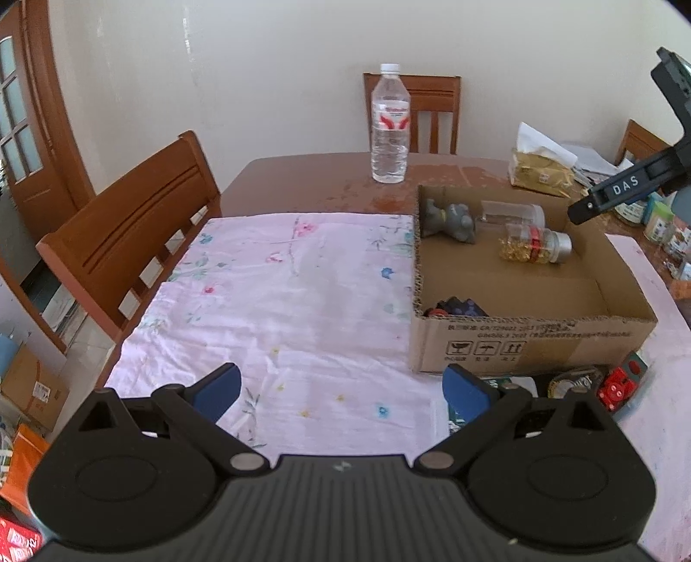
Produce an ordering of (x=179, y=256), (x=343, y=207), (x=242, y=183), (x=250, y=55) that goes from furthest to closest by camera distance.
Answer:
(x=250, y=55) > (x=242, y=183) > (x=343, y=207) > (x=179, y=256)

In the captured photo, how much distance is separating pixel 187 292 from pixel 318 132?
111.6 centimetres

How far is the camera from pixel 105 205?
0.385m

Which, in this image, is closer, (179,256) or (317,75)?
(179,256)

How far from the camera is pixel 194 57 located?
1.009 metres

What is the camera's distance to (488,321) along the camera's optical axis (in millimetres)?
219

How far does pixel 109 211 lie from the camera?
1.285 feet

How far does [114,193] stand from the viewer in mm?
401

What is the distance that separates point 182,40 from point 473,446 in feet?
5.246

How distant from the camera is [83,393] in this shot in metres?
1.059

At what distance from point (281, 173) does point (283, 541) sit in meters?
0.671

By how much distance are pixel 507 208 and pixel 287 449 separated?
0.376 meters

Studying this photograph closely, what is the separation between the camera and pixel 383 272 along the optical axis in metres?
0.382

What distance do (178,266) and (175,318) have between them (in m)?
0.109

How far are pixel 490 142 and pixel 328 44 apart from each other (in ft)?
2.614

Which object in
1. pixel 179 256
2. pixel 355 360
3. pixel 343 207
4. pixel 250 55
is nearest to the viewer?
pixel 355 360

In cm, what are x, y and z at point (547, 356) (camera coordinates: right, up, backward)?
(18.0, -5.7, -23.7)

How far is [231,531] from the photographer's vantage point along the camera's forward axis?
0.128 feet

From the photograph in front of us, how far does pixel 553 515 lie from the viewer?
37 millimetres

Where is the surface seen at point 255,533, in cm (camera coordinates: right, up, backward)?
(-1.4, -3.9, -3.9)

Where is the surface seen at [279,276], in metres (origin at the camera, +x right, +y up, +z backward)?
(-0.076, 0.017, -0.384)

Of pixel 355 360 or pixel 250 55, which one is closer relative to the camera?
pixel 355 360
